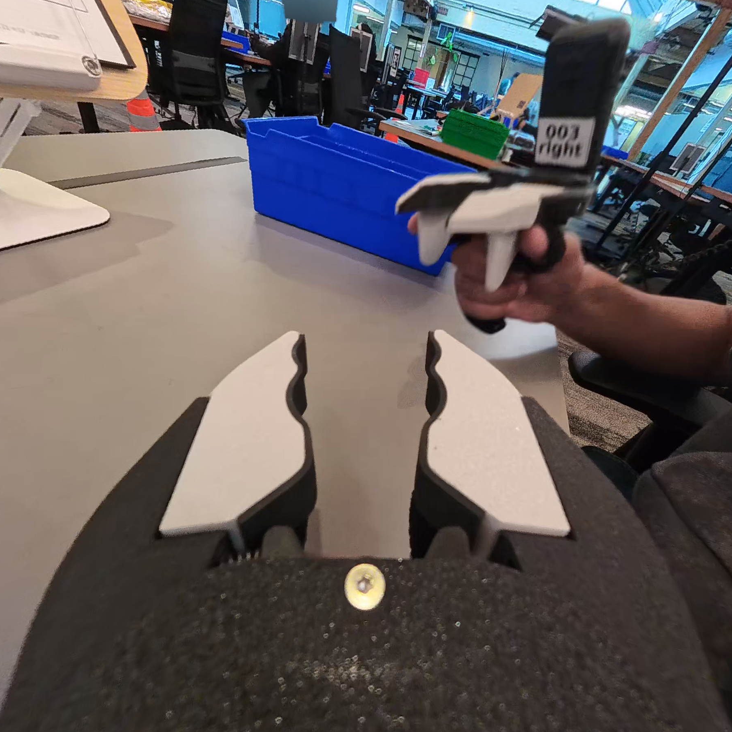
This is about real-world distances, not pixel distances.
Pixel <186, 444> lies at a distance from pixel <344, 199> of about 15 inches.
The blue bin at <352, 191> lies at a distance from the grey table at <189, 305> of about 9 inches.
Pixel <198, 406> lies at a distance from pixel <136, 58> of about 16 inches.
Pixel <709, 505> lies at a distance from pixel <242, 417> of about 11 inches.
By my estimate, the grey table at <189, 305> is 11 inches from the camera.
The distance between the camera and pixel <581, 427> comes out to 54 inches.
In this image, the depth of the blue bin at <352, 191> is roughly 15 inches.
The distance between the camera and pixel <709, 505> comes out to 8 inches.
